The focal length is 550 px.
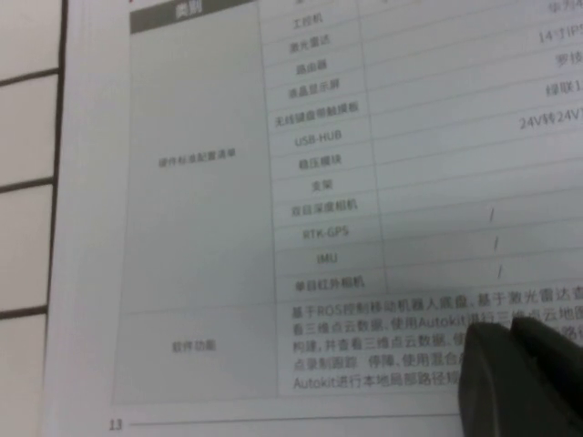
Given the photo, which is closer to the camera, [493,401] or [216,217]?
[493,401]

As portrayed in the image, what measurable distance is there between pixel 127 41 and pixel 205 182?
0.212 ft

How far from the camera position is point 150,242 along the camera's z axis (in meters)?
0.164

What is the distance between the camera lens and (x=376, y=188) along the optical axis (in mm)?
148

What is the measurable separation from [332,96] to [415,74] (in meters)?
0.023

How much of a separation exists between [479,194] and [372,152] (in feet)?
0.099

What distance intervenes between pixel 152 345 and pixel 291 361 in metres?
0.041

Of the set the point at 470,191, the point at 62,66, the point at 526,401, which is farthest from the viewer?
the point at 62,66

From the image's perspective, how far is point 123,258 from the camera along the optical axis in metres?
0.166

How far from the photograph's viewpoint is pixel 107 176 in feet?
0.576

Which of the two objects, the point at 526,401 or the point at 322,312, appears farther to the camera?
the point at 322,312

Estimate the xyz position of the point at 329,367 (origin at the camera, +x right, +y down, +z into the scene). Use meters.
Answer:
(0.011, 0.036, 0.142)

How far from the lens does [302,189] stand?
153 millimetres

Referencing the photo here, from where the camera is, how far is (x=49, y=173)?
0.605ft

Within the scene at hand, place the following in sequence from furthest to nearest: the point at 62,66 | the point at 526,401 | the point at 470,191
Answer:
1. the point at 62,66
2. the point at 470,191
3. the point at 526,401

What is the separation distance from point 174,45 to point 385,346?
11.6 centimetres

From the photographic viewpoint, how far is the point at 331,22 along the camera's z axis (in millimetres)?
161

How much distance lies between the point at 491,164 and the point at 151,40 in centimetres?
11.7

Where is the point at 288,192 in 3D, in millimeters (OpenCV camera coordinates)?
(0, -9, 154)

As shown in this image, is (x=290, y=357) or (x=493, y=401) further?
(x=290, y=357)

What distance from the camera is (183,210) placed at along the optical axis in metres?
0.163

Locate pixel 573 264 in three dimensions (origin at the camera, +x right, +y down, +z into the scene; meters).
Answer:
(0.062, 0.008, 0.121)

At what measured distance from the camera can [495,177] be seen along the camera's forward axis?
0.132 m
